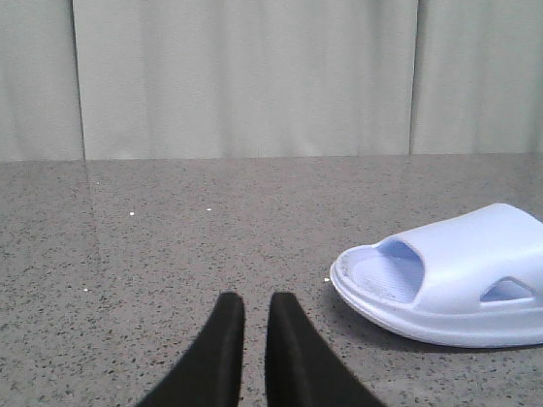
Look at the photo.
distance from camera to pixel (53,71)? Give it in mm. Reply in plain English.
From the lens, pixel (53,71) is about 567 mm away.
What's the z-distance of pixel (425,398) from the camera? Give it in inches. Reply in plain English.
The distance between the lens and pixel (425,398) is 9.4 in.
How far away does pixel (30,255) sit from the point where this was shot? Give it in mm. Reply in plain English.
The range from the camera to pixel (30,255) is 368 mm.
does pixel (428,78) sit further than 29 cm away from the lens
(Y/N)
Y
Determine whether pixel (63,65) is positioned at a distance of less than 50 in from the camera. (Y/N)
Y
